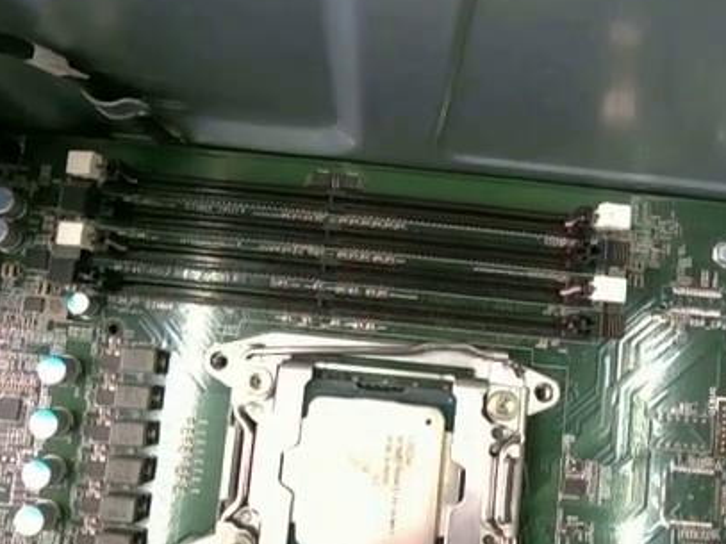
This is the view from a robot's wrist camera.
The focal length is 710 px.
Find the real distance, not the image one, between the motherboard at (680, 411) and the surface at (675, 147). Report lengths in mm. Number only.
Answer: 76
How far does the surface at (204, 532) lie from the point of view of this shot, in mm? Number only.
Answer: 197
What's the distance from my viewpoint to the motherboard at (680, 411), in mm? Number only.
Answer: 200
Give the depth of the surface at (81, 425) relative to the camera. Report lengths in mm. Number only.
Answer: 203
